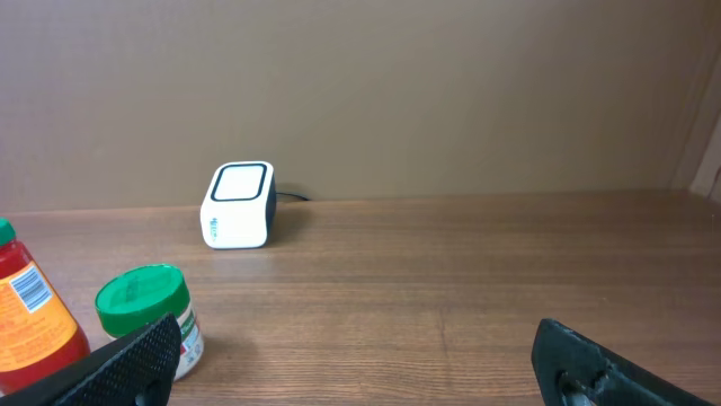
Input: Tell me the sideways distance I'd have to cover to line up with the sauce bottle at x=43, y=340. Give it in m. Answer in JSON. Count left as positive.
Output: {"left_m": 0.238}
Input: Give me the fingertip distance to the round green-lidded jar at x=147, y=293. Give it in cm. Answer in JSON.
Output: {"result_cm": 25.8}
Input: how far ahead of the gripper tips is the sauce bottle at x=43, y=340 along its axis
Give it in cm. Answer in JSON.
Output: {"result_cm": 13.2}
